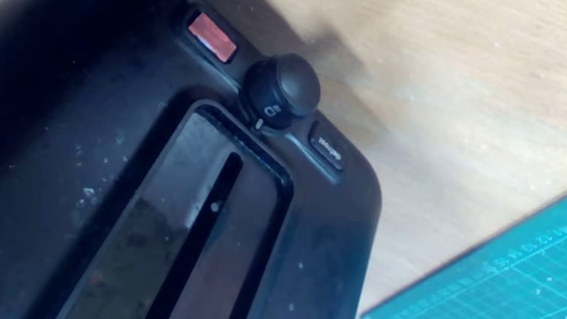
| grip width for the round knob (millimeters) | 39 |
